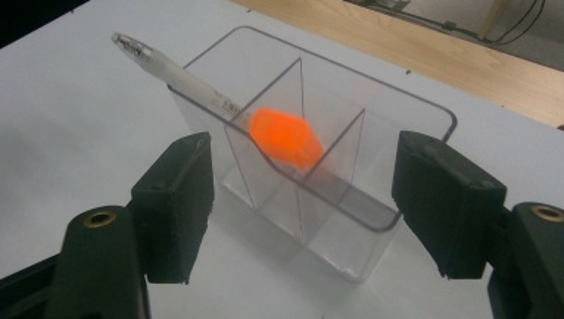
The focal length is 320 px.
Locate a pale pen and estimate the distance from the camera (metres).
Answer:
(171, 69), 0.153 metres

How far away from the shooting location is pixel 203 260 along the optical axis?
212 millimetres

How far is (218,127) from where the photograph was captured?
15.4 centimetres

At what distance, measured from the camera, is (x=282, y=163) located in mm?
146

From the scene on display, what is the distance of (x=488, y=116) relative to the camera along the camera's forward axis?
0.862 feet

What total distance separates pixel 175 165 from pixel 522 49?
1.65 metres

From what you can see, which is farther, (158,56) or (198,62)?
(198,62)

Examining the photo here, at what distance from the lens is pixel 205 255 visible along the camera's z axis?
21.4 cm

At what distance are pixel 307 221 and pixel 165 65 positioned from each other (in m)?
0.10

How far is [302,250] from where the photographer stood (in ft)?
0.69

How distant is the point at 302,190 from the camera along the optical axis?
14.0 cm

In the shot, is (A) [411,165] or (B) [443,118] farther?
(B) [443,118]

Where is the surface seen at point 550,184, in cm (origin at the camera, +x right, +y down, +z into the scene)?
(18.9, 1.8, 22.5)

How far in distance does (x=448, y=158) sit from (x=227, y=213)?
0.566 feet

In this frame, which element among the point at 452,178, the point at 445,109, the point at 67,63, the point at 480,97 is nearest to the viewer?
the point at 452,178

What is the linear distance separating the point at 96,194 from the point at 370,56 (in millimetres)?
274

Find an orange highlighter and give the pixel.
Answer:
[287, 135]

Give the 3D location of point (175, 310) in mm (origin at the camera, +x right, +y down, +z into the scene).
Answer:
(-65, 93, 195)

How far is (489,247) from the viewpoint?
2.90 inches
